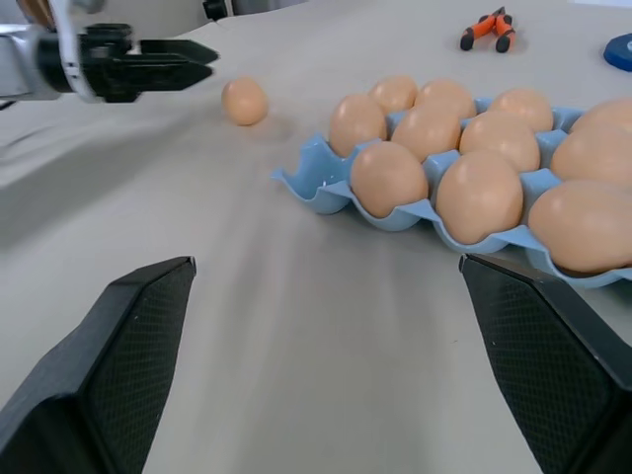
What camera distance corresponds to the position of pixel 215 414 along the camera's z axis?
16.6 cm

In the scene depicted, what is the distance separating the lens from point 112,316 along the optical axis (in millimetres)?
67

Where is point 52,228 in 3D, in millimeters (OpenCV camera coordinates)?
(-197, -6, 296)

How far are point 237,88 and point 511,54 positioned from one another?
0.313 metres

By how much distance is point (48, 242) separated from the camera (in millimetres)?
282

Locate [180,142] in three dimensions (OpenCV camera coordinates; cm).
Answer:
(-12.7, -9.2, 37.8)

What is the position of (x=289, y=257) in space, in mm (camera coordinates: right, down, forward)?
(-12, 12, 235)

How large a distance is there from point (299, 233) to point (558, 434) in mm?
195

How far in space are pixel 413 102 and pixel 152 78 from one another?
0.218 metres

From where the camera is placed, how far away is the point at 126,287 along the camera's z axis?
0.074 m

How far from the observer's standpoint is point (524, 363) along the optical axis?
2.93 inches

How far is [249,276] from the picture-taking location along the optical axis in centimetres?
22.7

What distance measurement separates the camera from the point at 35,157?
39.6 cm

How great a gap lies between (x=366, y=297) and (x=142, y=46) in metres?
0.306

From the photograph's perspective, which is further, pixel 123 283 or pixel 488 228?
pixel 488 228

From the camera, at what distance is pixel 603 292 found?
190 mm

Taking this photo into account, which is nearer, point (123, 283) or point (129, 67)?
point (123, 283)

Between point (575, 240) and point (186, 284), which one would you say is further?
point (575, 240)

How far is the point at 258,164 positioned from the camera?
0.326 m

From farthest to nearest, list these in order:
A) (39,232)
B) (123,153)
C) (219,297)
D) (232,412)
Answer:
(123,153)
(39,232)
(219,297)
(232,412)

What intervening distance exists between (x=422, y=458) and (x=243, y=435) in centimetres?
7.0

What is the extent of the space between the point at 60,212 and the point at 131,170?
0.224 feet

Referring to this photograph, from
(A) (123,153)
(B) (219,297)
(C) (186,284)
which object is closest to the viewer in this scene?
(C) (186,284)
